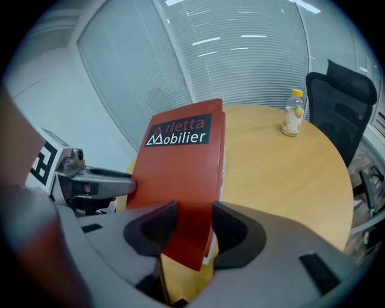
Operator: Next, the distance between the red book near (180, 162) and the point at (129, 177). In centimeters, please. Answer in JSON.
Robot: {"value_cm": 13.3}
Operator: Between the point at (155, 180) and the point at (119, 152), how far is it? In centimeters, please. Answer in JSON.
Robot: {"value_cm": 141.7}
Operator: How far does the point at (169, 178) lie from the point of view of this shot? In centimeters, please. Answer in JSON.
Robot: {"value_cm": 11.5}
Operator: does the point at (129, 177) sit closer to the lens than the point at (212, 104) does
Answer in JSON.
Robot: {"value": false}
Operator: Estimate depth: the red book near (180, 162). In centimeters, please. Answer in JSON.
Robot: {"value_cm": 11.6}
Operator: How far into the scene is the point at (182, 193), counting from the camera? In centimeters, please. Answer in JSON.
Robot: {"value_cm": 10.5}
